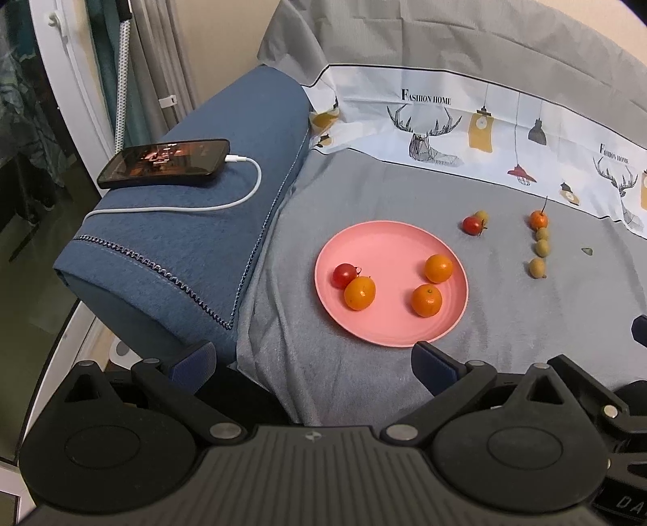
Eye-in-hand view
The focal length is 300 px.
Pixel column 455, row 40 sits 47.4 cm from the camera.
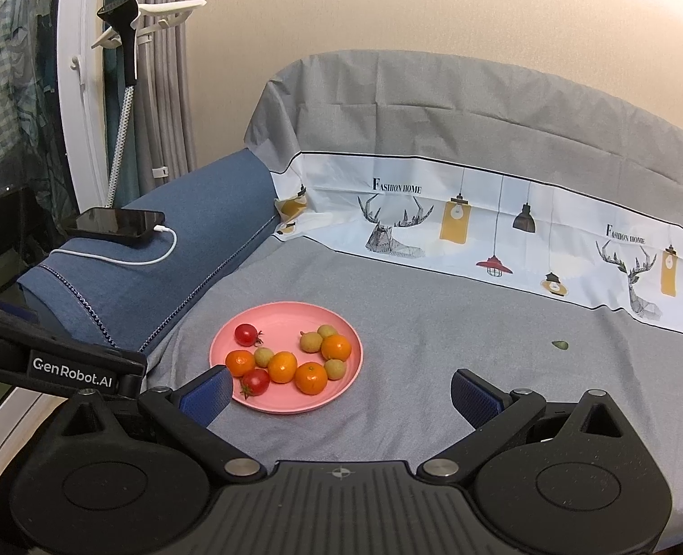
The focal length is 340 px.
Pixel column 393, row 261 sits 66.3 cm from the camera.
